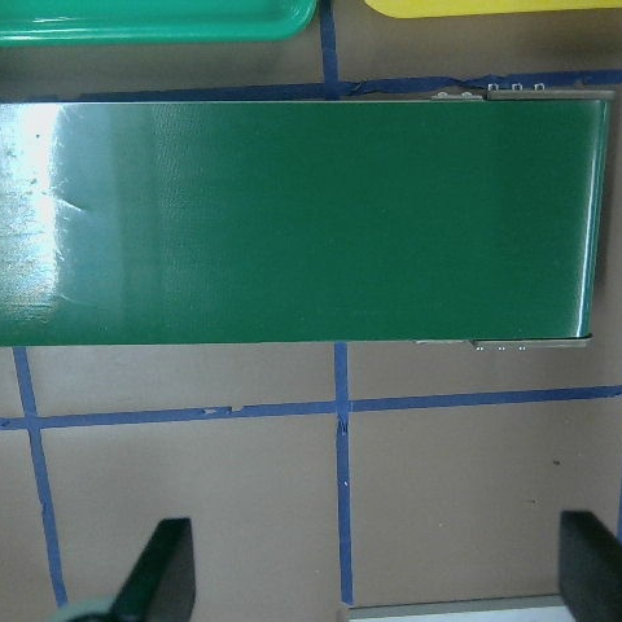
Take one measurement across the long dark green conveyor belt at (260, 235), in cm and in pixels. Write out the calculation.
Physical size ≈ 14.7 cm
Edges: (259, 102), (261, 341)
Size in the image = √((261 − 259)² + (341 − 102)²) = 239 px
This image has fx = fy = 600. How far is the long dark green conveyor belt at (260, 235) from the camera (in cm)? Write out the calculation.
Depth = focal length × physical size ÷ size in the image = 600 × 14.7 ÷ 239 = 36.9 cm
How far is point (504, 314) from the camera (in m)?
0.39
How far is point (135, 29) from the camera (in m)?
0.39
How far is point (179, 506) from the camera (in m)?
0.50
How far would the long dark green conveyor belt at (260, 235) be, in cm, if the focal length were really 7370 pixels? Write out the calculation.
Depth = focal length × physical size ÷ size in the image = 7370 × 14.7 ÷ 239 = 453.3 cm
